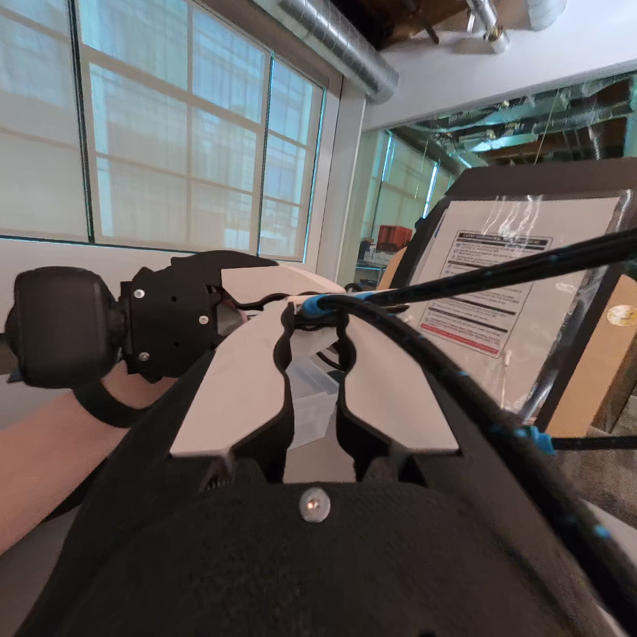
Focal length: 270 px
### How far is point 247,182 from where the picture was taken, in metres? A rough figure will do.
2.95 metres or so.

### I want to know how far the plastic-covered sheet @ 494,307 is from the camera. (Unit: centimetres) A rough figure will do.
The plastic-covered sheet @ 494,307 sits about 39 centimetres away.

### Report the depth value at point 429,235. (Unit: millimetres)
484 millimetres.

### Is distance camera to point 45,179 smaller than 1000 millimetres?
no

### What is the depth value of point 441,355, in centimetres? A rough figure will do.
I'd say 7 centimetres.

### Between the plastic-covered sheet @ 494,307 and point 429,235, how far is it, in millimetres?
I'd say 175 millimetres.

